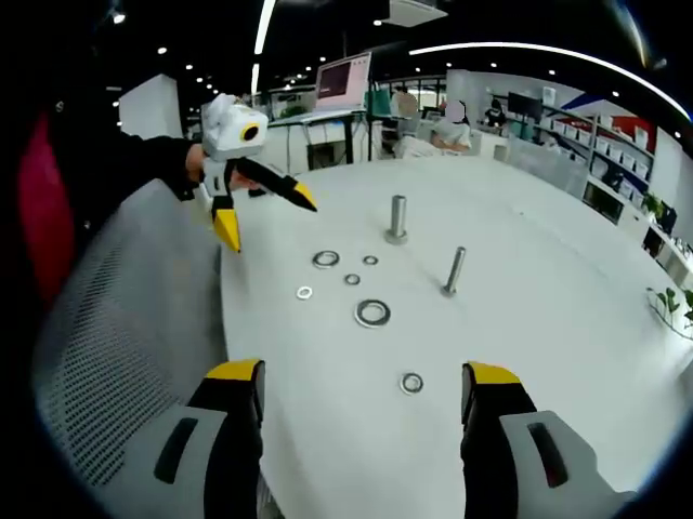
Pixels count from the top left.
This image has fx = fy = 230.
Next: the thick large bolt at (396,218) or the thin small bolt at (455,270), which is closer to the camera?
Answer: thin small bolt
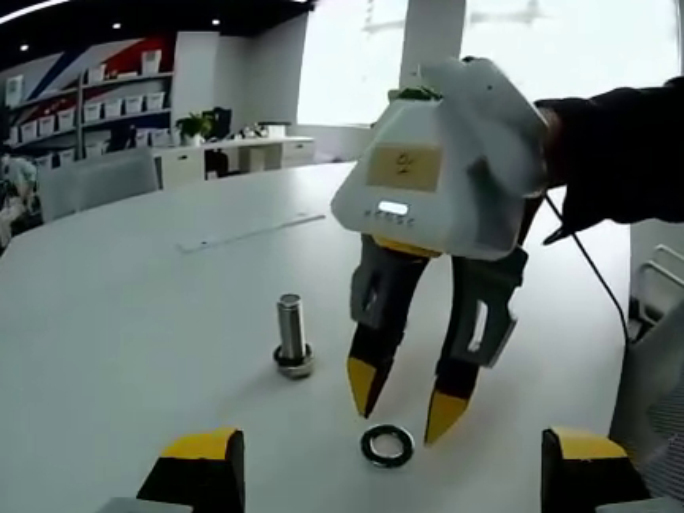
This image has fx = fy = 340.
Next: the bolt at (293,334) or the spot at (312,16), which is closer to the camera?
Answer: bolt at (293,334)
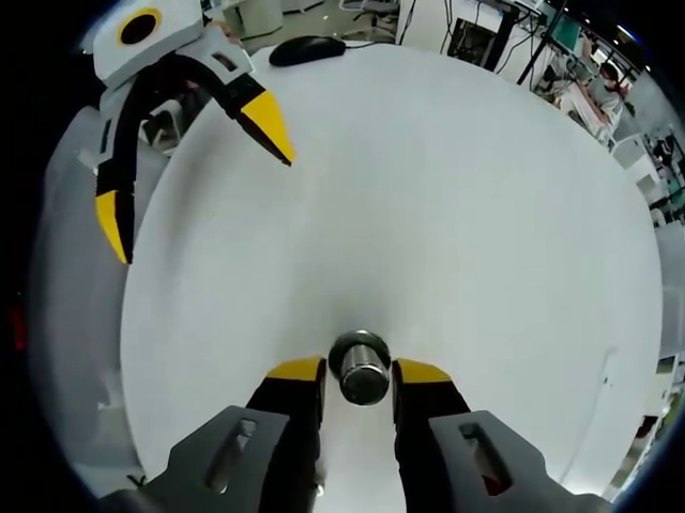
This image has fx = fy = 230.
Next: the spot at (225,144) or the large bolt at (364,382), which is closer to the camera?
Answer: large bolt at (364,382)
